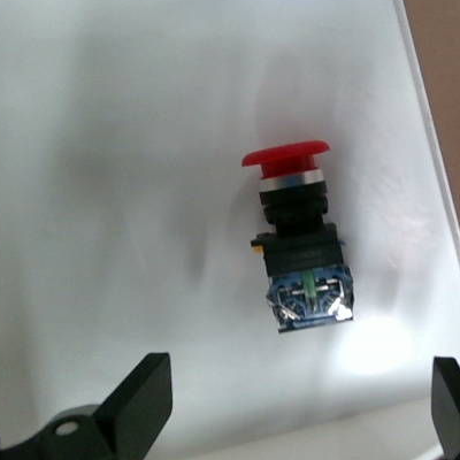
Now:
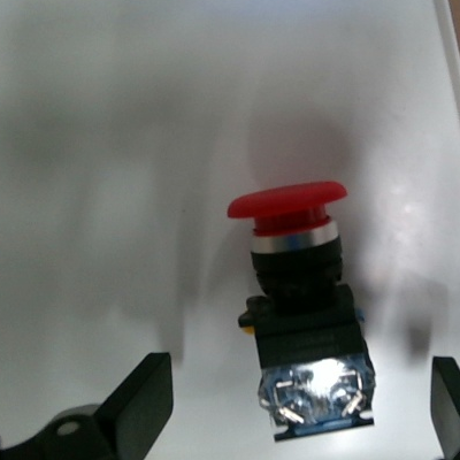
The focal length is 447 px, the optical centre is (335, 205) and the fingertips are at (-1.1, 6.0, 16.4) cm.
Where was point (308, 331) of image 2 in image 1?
[302, 248]
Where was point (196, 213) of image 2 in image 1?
[217, 171]
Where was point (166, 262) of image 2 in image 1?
[195, 207]
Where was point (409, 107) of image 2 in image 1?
[379, 88]
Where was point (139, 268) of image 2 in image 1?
[175, 211]
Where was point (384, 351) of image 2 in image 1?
[364, 286]
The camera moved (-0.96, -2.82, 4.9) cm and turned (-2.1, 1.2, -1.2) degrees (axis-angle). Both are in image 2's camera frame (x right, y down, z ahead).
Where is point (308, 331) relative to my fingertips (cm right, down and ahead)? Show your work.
In image 1: (302, 248)
Lens distortion: small
Without the rotation = (302, 248) rotated by (2.1, -1.2, 1.2) degrees = (292, 231)
Parallax in y = 231 - 331 = -100 px
Pixels from centre = 231 - 205 = 26 px
Depth = (focal length * move down - pixels from centre * move ahead) / parallax = (447 * (-2.82) - 26 * 4.9) / (-100) = (-1260.54 - 127.4) / (-100) = -1387.94 / (-100) = 13.9 cm
Right of the camera = (x - centre x) * depth / focal length = (308 - 335) * 13.9 / 447 = -0.8 cm
Down from the camera = (y - centre y) * depth / focal length = (331 - 205) * 13.9 / 447 = 3.9 cm
From the fingertips = (right, down, depth) - fingertips = (-0.8, 3.9, 13.9) - (-1.1, 6.0, 16.4) = (0.3, -2.1, -2.5) cm
Would closing now pinch that exact spot? no
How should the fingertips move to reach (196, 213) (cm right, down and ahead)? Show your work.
In image 1: (217, 171)
Lens distortion: small
Without the rotation = (217, 171) rotated by (2.1, -1.2, 1.2) degrees = (207, 152)
Parallax in y = 152 - 213 = -61 px
Pixels from centre = 152 - 205 = -53 px
Depth = (focal length * move down - pixels from centre * move ahead) / parallax = (447 * (-2.82) - (-53) * 4.9) / (-61) = (-1260.54 - (-259.7)) / (-61) = -1000.84 / (-61) = 16.4 cm
Right of the camera = (x - centre x) * depth / focal length = (196 - 335) * 16.4 / 447 = -5.1 cm
Down from the camera = (y - centre y) * depth / focal length = (213 - 205) * 16.4 / 447 = 0.3 cm
From the fingertips = (right, down, depth) - fingertips = (-5.1, 0.3, 16.4) - (-1.1, 6.0, 16.4) = (-4.0, -5.7, 0.0) cm
Would closing now pinch that exact spot? no
